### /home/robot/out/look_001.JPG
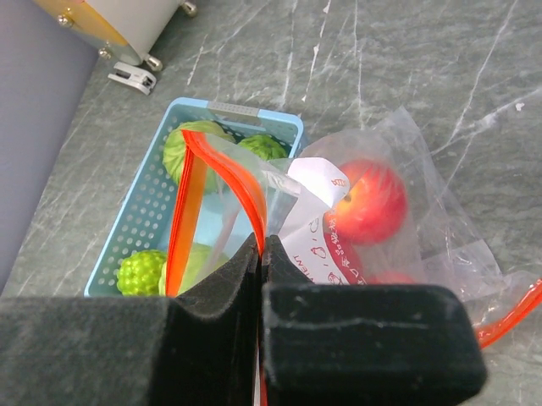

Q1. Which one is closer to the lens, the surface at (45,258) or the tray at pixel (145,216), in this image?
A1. The tray at pixel (145,216).

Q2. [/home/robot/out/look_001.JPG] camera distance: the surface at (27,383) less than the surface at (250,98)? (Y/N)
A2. Y.

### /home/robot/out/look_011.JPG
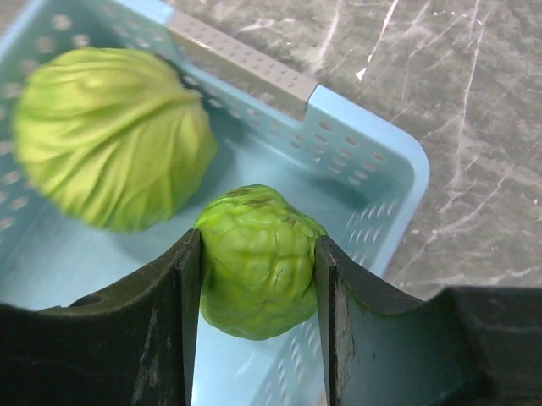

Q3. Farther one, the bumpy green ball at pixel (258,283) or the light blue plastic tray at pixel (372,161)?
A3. The light blue plastic tray.

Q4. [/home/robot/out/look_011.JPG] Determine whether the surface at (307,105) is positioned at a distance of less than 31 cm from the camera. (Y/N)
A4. Y.

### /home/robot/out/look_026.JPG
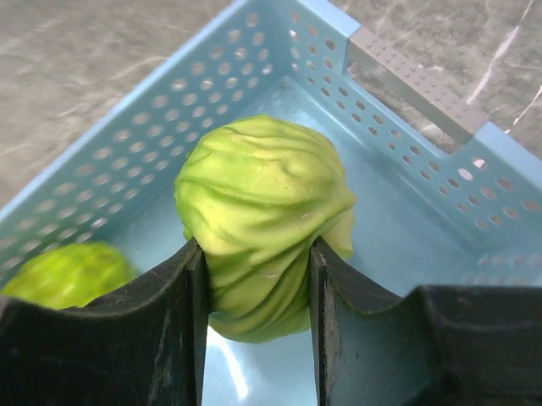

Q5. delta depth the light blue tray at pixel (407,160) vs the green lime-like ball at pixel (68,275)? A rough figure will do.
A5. About 3 cm.

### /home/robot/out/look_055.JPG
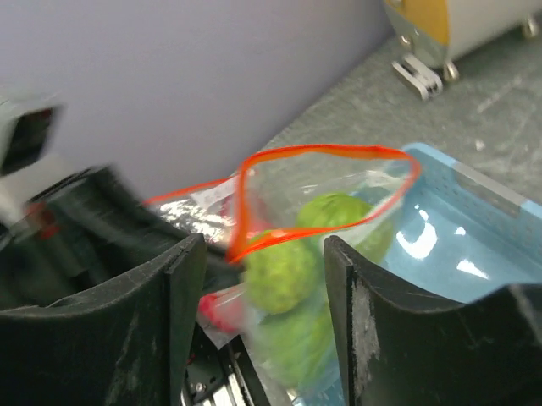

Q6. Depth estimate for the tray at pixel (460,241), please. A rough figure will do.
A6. About 40 cm.

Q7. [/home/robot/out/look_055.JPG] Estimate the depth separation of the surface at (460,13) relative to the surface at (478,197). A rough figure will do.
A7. About 6 cm.

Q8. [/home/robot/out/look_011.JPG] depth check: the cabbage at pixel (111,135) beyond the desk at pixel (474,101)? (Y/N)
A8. N.

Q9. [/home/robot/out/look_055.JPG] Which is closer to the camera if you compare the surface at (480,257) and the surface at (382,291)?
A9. The surface at (382,291).

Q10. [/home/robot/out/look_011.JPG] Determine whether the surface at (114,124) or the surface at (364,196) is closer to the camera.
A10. The surface at (114,124).

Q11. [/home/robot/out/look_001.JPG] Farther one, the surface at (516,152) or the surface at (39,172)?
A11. The surface at (39,172).

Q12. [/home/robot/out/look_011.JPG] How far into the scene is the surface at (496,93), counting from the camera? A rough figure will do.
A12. About 24 cm.

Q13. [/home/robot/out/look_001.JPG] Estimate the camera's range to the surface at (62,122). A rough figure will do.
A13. About 69 cm.

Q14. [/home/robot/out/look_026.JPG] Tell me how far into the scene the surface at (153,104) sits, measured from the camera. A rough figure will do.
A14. About 18 cm.

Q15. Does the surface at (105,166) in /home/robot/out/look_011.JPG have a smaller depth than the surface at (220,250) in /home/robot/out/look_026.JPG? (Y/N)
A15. N.

